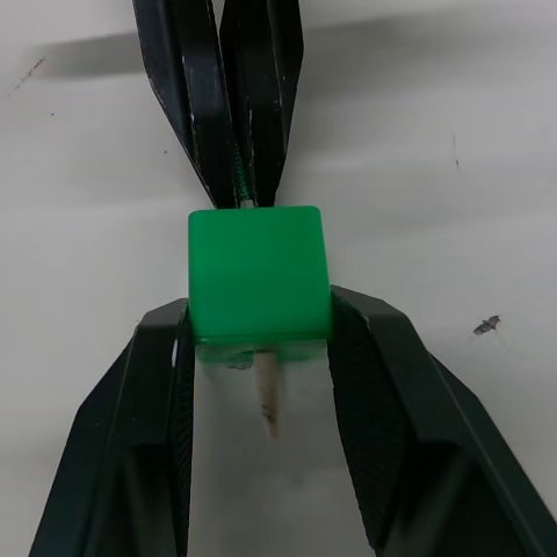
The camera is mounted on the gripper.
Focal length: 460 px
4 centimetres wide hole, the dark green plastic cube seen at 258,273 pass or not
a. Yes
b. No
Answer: a
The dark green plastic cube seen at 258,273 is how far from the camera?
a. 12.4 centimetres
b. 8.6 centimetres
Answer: b
